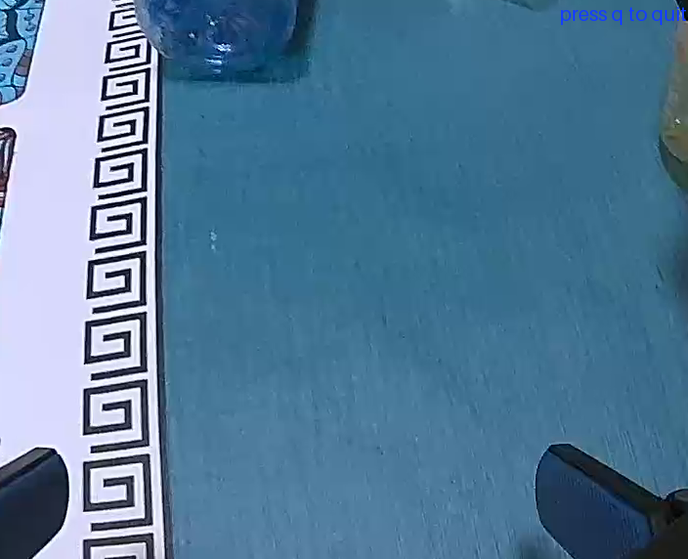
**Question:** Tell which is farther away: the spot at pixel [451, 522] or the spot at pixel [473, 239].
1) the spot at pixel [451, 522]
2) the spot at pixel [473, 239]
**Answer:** 2

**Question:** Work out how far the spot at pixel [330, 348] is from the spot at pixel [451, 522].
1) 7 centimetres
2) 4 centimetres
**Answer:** 1

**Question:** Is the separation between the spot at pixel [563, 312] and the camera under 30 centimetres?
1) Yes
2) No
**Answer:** 1

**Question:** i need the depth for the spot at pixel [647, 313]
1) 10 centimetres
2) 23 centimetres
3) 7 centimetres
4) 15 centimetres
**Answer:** 2

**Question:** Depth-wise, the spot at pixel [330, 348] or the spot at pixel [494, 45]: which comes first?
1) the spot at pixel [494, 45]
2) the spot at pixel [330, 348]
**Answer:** 2

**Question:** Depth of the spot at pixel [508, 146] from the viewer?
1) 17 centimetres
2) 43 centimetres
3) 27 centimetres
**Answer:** 3

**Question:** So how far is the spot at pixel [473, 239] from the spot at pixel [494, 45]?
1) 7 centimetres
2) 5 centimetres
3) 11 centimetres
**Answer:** 3

